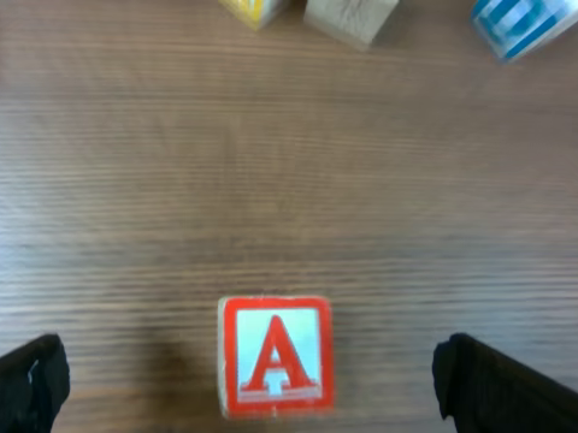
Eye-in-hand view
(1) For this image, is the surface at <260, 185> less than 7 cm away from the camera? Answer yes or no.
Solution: no
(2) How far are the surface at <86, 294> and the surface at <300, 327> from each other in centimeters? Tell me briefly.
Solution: The distance is about 7.3 cm.
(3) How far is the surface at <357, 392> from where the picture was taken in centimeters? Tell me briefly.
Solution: Roughly 13.7 cm from the viewpoint.
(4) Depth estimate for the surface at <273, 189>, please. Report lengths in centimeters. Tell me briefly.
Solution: Its depth is about 14.5 cm.
